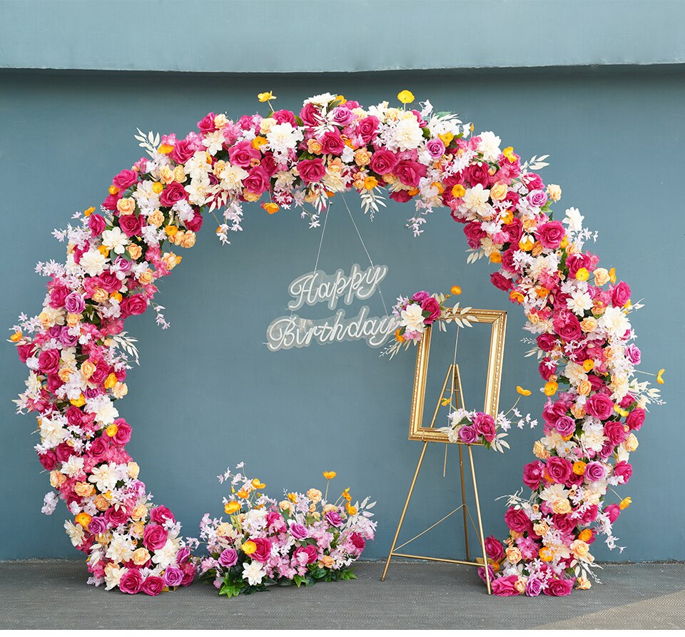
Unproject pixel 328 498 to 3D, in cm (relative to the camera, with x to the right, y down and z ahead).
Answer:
(-8, 97, 406)

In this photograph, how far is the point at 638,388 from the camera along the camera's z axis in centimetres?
348

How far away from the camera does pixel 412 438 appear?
12.1 ft

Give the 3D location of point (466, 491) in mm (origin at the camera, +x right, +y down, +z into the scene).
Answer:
(669, 937, 4059)

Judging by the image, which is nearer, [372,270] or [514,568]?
[514,568]

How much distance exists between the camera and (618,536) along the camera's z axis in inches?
158

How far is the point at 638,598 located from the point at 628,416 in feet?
2.68

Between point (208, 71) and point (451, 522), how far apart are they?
2.75 metres

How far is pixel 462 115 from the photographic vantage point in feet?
13.6

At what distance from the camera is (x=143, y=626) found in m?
2.97

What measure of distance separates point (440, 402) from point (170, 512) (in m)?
1.43

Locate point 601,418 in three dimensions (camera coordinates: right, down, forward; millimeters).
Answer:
(1167, 449, 3379)

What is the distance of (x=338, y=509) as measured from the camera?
3834mm

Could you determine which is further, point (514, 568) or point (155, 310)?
point (155, 310)

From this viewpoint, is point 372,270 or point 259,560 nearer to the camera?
point 259,560

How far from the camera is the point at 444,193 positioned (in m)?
3.52

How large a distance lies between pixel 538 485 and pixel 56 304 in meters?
2.39

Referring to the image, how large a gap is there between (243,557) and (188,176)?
1818 mm

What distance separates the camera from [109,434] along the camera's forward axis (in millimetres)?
3441

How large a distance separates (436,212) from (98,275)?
5.98 feet

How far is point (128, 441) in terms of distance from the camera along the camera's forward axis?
382 centimetres
